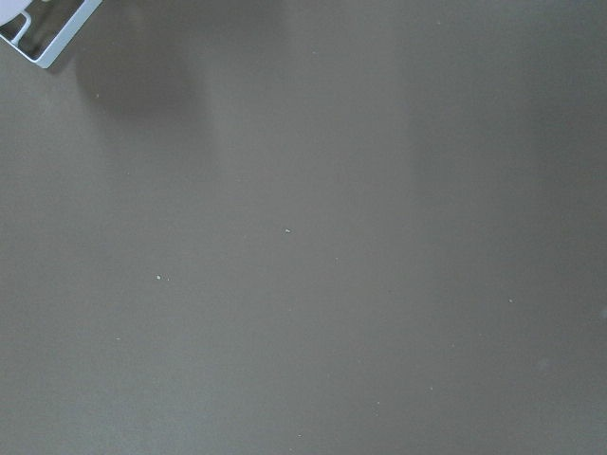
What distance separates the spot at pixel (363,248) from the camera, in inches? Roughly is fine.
Roughly 14 inches

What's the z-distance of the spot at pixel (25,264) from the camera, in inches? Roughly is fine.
Roughly 14 inches

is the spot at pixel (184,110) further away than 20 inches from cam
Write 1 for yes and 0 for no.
0

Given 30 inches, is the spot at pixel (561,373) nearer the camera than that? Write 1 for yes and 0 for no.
1

